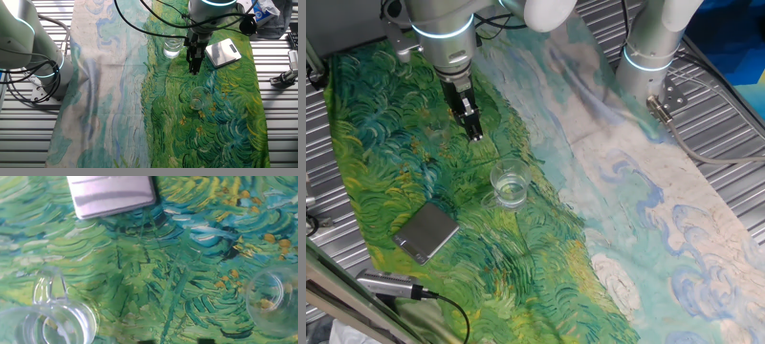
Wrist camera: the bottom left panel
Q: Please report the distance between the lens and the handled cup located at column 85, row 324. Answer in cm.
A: Around 42.2 cm
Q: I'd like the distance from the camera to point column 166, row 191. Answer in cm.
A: Around 42.8 cm
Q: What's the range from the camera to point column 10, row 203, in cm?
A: Around 44.6 cm
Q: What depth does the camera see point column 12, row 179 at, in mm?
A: Around 446 mm
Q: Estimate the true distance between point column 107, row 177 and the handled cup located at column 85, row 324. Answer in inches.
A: Around 7.5 in
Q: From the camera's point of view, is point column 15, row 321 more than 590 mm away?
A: No
